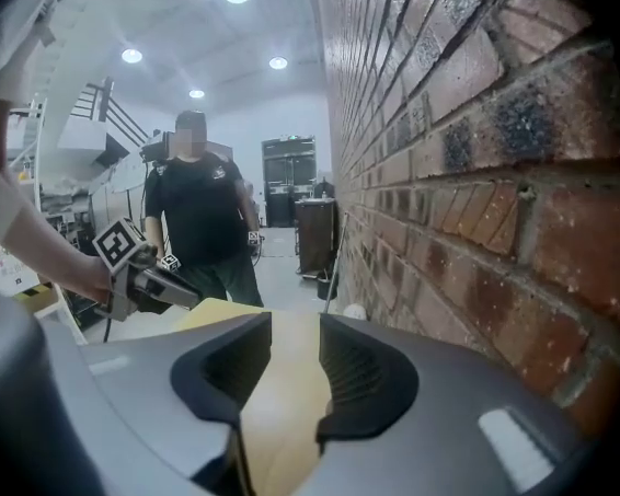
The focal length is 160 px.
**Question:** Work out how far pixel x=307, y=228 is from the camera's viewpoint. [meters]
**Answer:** ~1.910 m.

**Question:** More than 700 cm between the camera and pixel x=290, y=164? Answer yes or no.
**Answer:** No.

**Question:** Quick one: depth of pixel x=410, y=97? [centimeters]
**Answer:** ~16.2 cm.

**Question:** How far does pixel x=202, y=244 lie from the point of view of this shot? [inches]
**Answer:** ~30.0 in.

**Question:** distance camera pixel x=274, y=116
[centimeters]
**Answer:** ~424.5 cm.

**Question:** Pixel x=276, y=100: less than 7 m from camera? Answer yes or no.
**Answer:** Yes.

